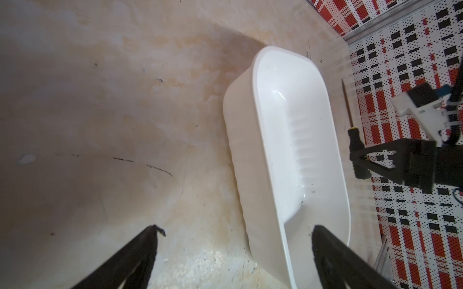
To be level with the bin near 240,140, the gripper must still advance 9 cm.
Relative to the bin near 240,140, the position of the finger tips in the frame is lower.
